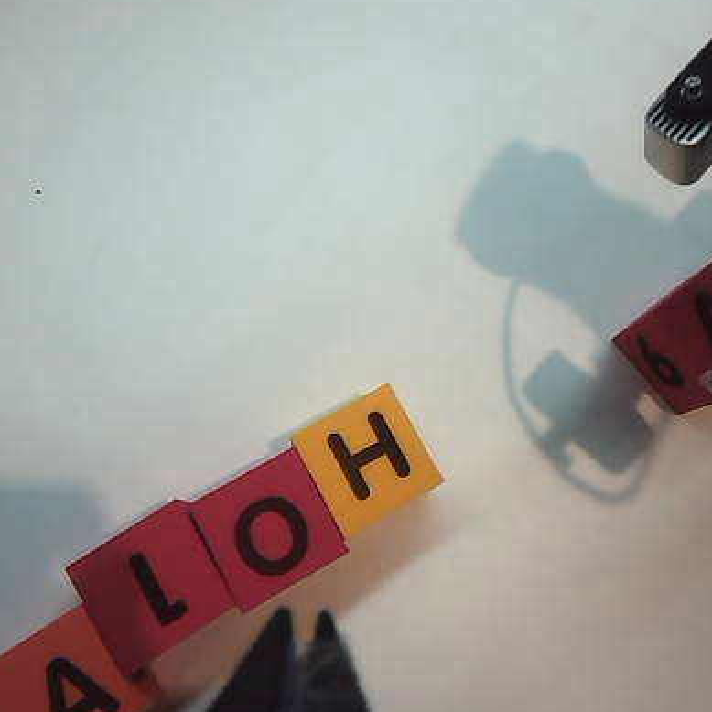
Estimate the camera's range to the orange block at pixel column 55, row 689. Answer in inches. 13.0 inches
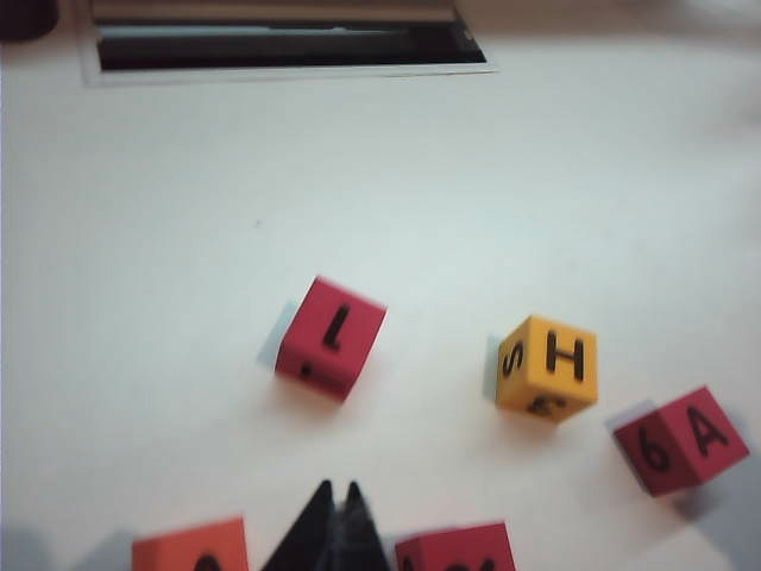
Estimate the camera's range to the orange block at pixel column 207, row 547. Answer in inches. 10.2 inches
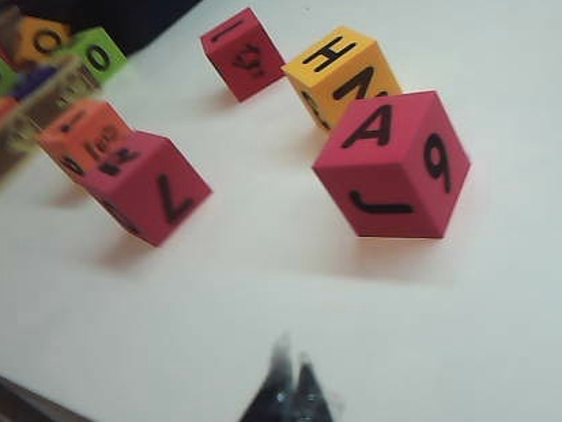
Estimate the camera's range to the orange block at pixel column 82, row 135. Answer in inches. 19.5 inches
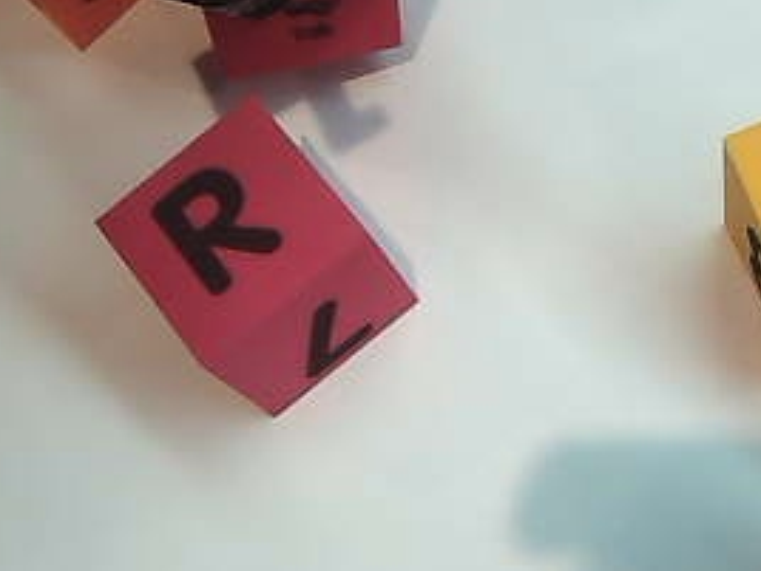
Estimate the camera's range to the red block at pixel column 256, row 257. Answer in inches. 12.1 inches
